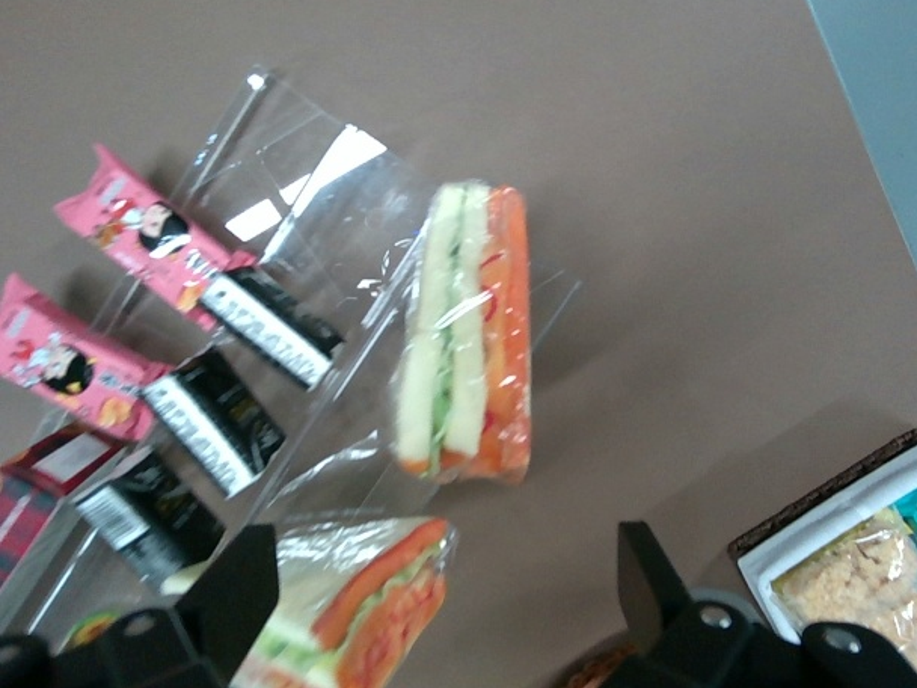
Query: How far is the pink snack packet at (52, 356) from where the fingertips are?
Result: 34.6 centimetres.
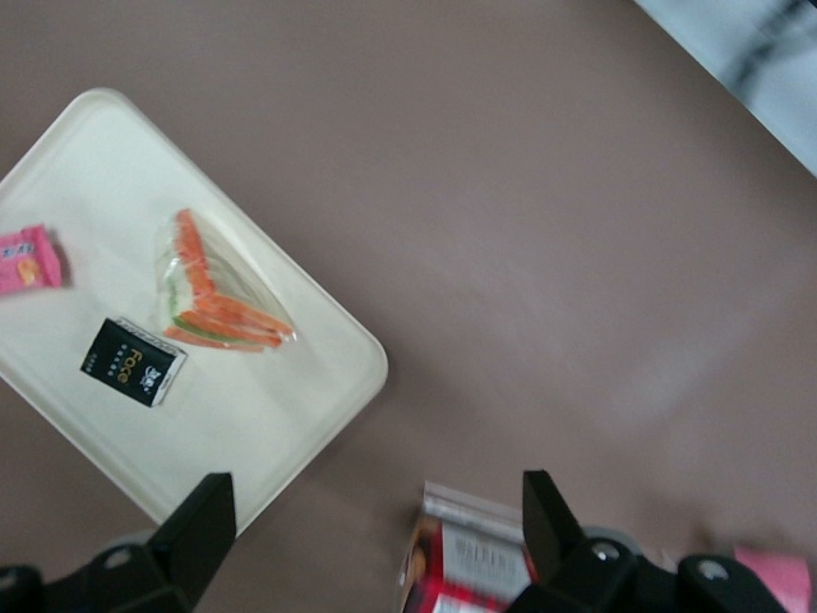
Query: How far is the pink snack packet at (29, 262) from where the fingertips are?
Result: 42.7 centimetres.
